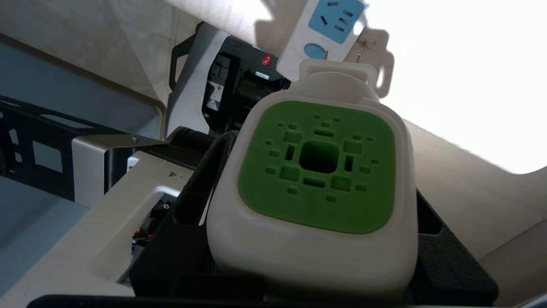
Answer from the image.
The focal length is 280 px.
Is it the case that the strip at (324, 30) lies farther from the camera than the spot at (522, 113)? Write 1 for yes and 0 for no. Answer: 0
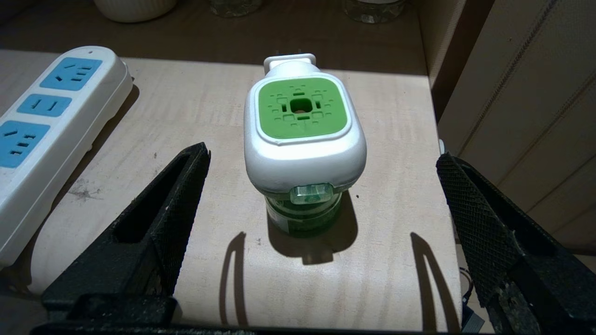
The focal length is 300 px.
Is it the case that the spot at (504, 110) lies farther from the camera than the spot at (508, 277)? Write 1 for yes and 0 for no. Answer: 1
